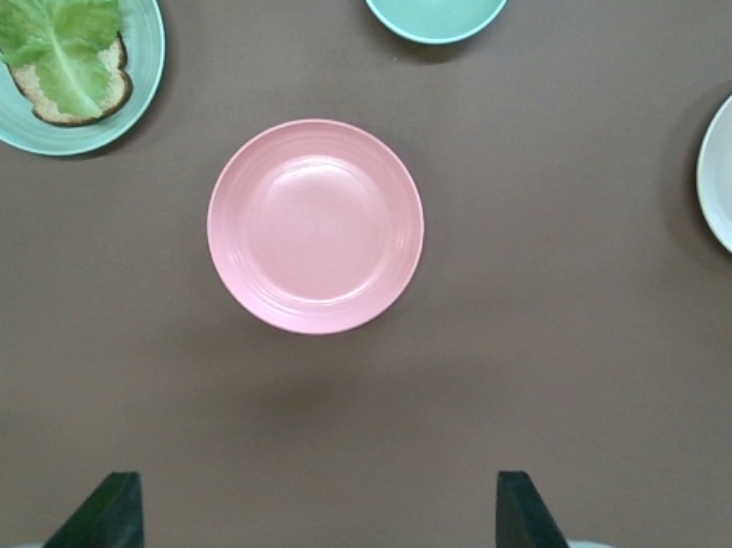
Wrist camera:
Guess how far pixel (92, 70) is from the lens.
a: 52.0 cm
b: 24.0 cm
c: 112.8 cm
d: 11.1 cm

a

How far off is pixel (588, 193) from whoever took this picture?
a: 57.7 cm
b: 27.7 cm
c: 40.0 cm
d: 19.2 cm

a

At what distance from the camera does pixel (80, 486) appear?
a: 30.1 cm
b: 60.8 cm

b

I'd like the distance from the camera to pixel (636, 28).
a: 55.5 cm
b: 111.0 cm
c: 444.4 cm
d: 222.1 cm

a

